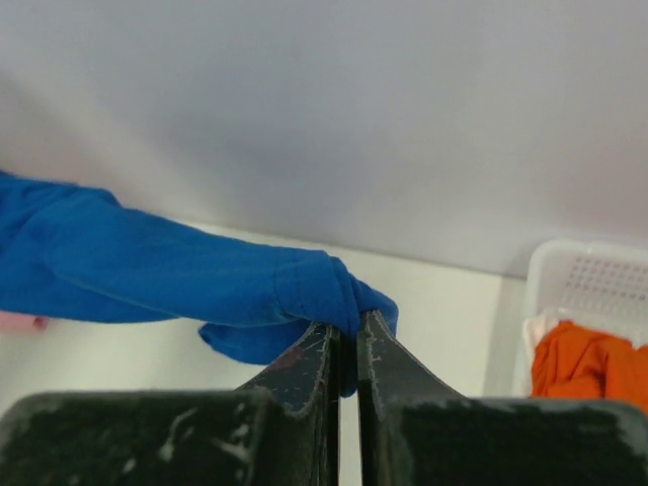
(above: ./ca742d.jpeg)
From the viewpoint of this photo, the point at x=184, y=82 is 0.504 m away.
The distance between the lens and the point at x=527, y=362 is 0.416 m.
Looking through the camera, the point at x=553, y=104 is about 0.367 m away.
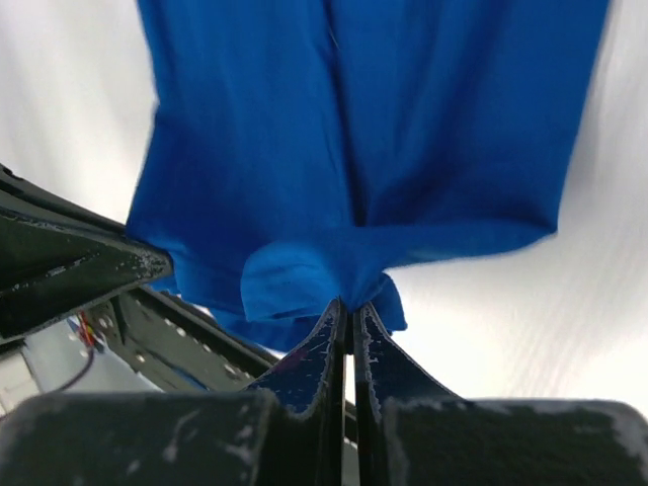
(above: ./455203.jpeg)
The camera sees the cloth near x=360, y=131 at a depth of 0.201 m.
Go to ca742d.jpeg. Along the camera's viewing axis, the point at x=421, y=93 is 0.405 m out.
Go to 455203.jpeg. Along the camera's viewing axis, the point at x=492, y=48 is 0.153 m out.
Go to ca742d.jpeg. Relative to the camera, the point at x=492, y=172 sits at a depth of 0.454 m.
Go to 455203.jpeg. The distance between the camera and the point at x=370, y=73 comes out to 0.187 m.
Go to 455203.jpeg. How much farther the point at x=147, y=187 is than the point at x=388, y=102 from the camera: 0.063 m.
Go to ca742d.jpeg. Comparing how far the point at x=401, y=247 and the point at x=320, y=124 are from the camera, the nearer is the point at x=320, y=124.
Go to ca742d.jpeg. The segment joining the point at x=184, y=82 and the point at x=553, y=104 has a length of 0.386 m.
